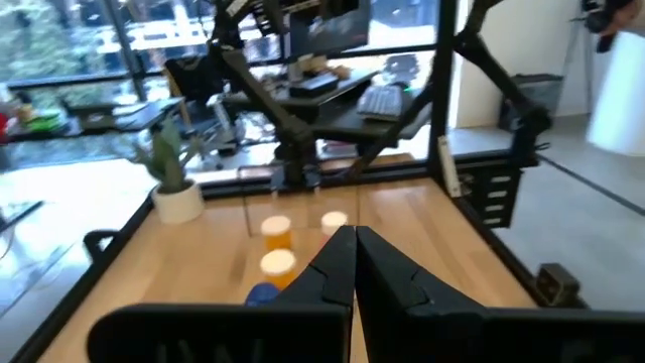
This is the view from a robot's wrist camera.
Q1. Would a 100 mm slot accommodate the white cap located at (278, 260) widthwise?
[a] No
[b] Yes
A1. [b] Yes

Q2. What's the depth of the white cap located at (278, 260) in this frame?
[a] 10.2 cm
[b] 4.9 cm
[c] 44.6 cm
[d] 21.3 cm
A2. [c] 44.6 cm

